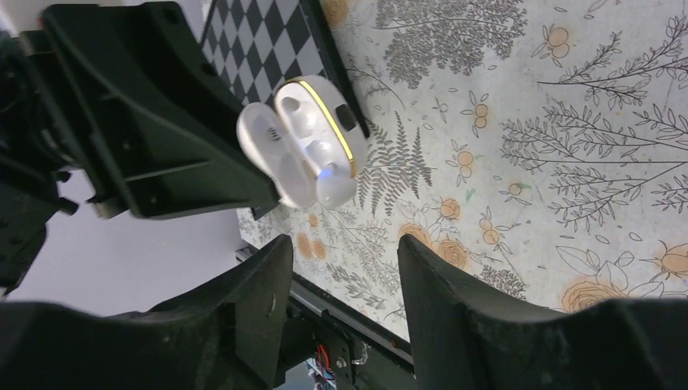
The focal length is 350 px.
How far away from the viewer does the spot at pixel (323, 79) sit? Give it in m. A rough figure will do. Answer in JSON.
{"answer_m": 0.16}
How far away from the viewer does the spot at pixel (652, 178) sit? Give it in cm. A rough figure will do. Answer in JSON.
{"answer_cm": 18}
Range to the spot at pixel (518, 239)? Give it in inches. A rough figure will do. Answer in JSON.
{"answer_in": 10}
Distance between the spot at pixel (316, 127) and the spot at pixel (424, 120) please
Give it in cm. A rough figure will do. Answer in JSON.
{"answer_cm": 15}
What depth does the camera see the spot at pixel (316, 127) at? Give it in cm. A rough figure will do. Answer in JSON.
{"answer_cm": 16}
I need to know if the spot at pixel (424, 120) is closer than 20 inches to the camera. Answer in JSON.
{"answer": true}
